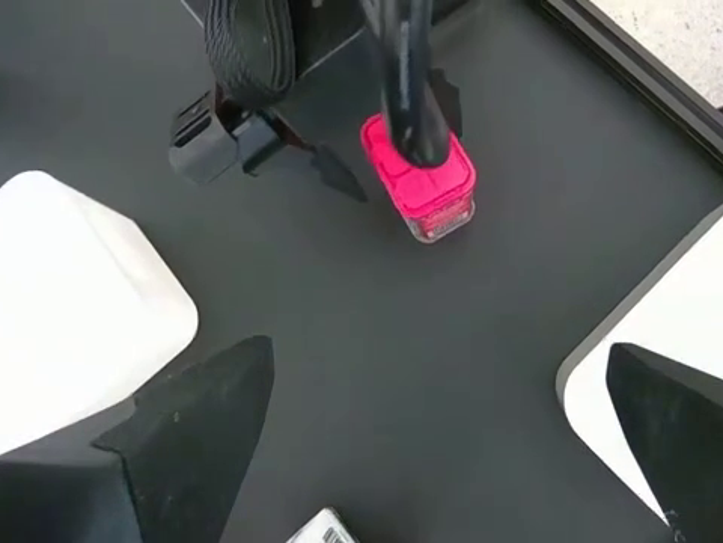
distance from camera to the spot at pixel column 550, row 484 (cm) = 31.0
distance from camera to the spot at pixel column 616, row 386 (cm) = 10.0
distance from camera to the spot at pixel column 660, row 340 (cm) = 29.6
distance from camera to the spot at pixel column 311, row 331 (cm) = 36.0
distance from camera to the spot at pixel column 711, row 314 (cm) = 29.6
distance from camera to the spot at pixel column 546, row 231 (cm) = 33.3
